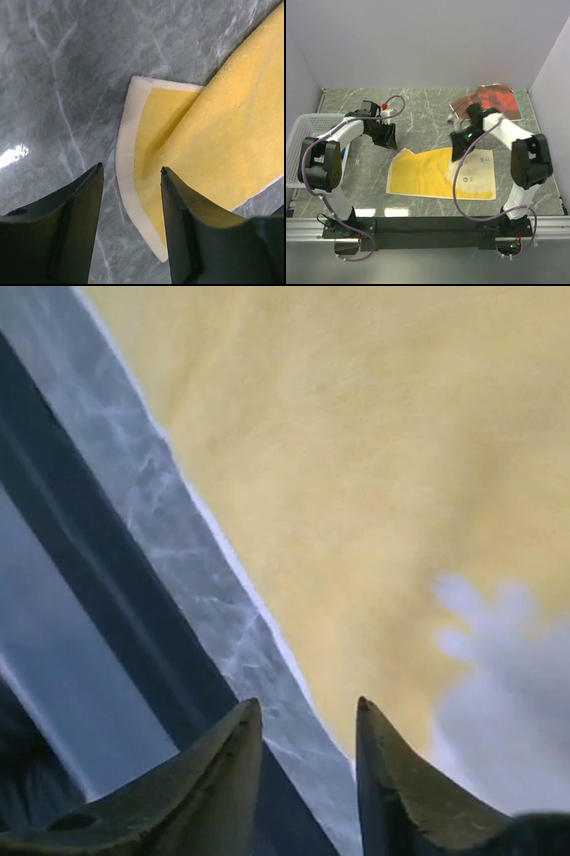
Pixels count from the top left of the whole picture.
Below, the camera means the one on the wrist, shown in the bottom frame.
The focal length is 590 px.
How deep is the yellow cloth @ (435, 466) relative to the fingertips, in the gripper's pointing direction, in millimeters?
55 millimeters
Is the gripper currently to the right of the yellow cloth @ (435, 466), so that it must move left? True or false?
false
